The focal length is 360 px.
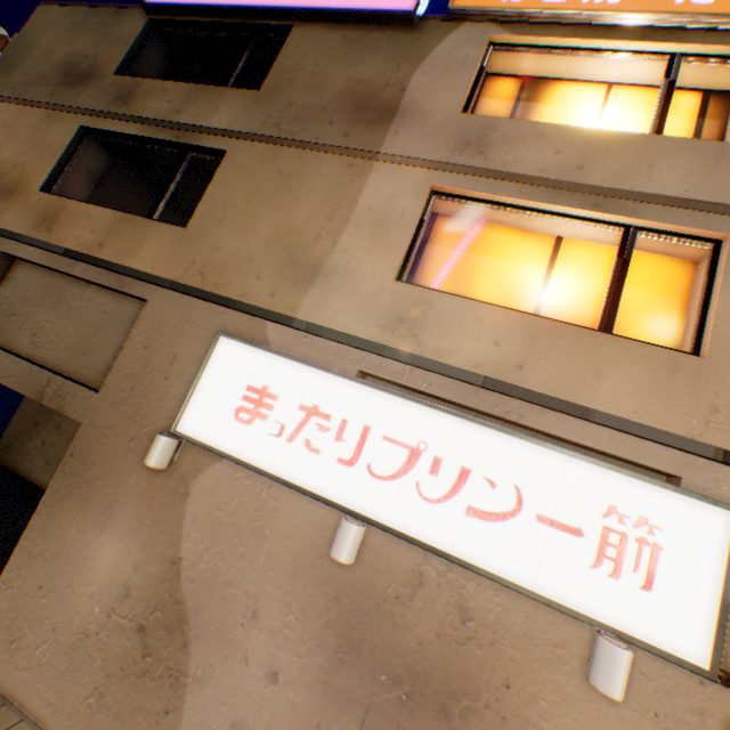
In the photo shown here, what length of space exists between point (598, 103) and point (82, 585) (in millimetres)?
10439

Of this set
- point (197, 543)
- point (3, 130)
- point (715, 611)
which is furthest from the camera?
point (3, 130)

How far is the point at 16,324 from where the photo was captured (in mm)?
6738

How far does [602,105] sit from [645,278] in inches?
123

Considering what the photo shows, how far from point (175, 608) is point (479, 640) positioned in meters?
3.60

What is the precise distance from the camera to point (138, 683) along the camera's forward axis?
14.2 ft

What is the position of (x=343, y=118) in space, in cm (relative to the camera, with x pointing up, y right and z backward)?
(417, -36, -616)

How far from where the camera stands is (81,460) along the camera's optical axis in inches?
210

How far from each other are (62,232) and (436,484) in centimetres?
791

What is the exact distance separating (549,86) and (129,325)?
8.22m

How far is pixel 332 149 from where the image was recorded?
19.7 feet

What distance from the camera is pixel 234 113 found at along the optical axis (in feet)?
22.0

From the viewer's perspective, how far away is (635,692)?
3445mm

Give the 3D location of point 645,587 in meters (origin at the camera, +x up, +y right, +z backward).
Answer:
(-2.11, 2.65, -3.46)

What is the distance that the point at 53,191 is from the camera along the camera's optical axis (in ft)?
24.1

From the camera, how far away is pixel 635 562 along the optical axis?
11.6 feet

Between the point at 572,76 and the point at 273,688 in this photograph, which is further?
the point at 572,76

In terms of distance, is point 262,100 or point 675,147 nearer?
point 675,147

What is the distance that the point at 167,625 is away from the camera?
4461mm

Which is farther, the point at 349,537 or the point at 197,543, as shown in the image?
the point at 197,543

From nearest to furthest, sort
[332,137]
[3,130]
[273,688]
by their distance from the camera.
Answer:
[273,688] → [332,137] → [3,130]

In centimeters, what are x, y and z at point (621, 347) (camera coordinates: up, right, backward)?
(21, 302, -430)

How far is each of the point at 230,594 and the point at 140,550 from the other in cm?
141
